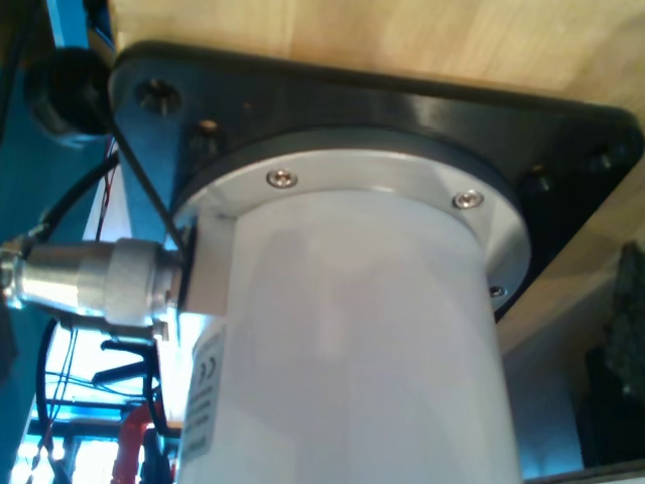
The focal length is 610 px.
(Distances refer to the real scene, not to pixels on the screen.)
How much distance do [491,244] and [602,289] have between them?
73mm

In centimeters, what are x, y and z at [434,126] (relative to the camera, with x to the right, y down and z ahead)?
(3.0, -3.1, 16.1)

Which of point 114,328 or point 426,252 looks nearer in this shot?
point 426,252

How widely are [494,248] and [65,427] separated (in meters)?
2.350

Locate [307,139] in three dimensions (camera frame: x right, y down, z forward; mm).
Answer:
(-3, -28, 161)

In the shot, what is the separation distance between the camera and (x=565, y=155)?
17.0 cm

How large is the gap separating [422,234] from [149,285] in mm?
77

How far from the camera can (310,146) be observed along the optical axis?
0.526 ft

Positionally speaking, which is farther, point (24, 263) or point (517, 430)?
point (517, 430)

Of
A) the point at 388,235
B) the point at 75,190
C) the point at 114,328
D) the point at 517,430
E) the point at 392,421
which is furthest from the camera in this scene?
the point at 517,430

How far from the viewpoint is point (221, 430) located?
0.140 meters

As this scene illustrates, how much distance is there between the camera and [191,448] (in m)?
0.146

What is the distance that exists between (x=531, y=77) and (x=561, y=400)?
22.8cm

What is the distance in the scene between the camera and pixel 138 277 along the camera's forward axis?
17.2cm

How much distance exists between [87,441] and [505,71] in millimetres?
2403

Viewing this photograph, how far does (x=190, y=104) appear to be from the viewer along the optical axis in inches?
6.15

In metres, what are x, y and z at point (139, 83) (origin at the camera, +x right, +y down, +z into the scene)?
(-0.044, -0.040, 0.151)

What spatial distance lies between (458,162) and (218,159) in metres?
0.066

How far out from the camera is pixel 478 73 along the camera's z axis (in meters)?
0.154

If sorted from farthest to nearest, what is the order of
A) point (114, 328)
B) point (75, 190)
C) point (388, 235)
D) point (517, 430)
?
point (517, 430)
point (75, 190)
point (114, 328)
point (388, 235)

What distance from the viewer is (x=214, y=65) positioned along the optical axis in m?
0.147

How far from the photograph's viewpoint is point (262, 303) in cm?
15.4

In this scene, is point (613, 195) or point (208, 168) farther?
point (613, 195)
